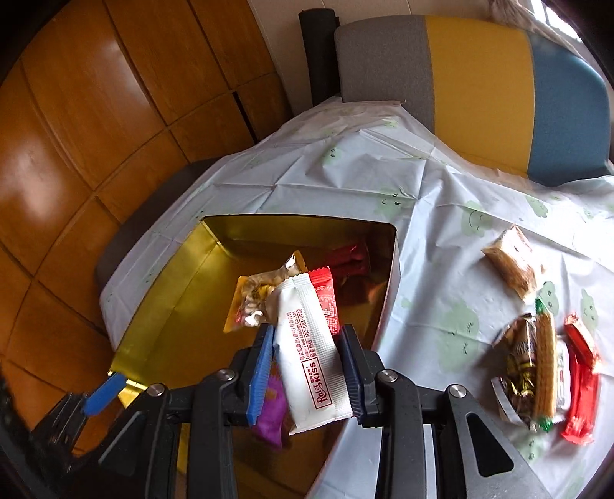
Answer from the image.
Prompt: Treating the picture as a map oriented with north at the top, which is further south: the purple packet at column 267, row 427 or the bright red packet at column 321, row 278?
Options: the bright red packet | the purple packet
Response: the purple packet

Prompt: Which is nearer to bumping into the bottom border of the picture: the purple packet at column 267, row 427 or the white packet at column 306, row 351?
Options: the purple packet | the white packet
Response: the purple packet

